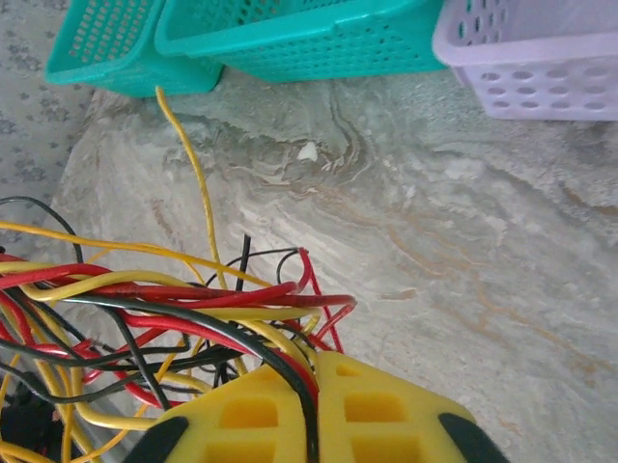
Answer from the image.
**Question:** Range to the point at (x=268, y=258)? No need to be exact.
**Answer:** About 32 centimetres.

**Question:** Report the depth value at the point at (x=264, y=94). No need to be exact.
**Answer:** About 38 centimetres.

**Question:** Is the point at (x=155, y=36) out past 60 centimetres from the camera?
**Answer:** No.

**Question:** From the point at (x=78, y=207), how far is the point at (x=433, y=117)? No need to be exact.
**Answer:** About 53 centimetres.

